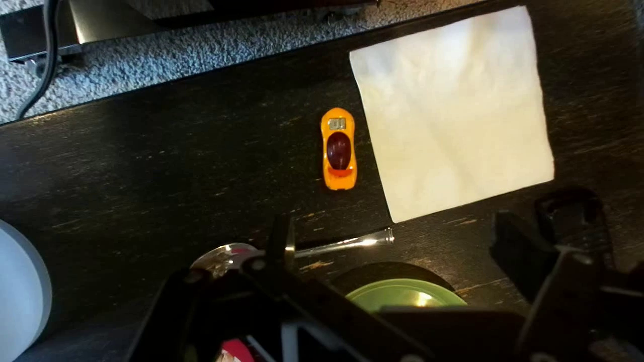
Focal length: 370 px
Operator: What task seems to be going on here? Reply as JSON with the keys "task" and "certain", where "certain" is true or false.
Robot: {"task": "handling small items on a tabletop", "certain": false}
Operator: the depth at the black table at (175, 176)? Answer in centimetres. Digits only.
Robot: 35
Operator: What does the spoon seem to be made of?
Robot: Shiny metal
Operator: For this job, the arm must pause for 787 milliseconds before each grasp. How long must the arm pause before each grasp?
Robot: 787 milliseconds
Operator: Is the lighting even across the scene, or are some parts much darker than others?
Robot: Uneven, with a dark lower area
